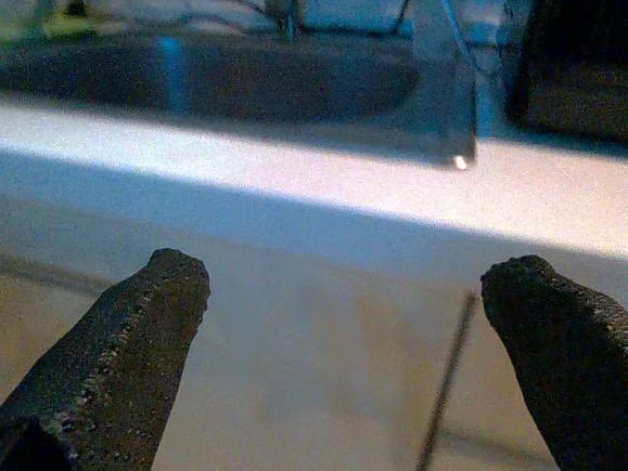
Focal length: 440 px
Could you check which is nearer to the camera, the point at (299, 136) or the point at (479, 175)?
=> The point at (479, 175)
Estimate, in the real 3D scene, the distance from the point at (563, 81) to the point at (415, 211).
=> 14.7 centimeters
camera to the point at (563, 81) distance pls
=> 26.5 centimeters
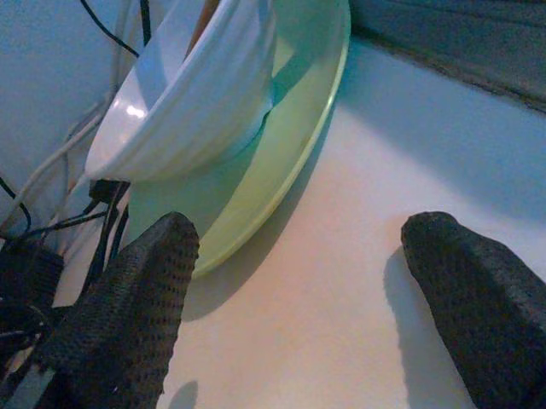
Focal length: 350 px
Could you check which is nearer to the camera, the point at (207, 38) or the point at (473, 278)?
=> The point at (473, 278)
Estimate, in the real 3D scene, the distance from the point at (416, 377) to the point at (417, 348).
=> 0.7 centimeters
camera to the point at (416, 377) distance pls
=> 8.8 centimeters
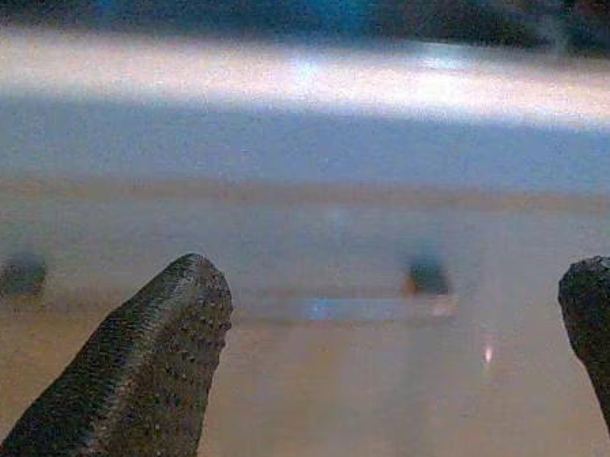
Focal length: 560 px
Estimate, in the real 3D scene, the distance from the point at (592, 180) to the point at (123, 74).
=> 19.7 centimeters
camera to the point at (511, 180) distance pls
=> 22.7 centimeters
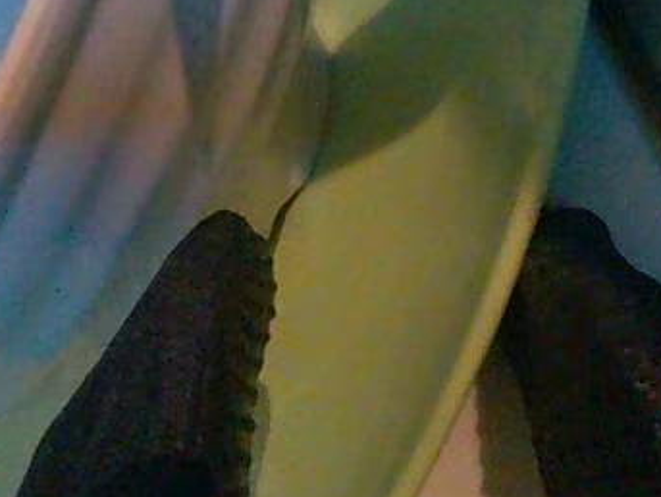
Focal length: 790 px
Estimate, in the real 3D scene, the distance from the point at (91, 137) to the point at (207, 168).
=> 2.2 centimeters
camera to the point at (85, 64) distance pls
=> 7.7 centimeters
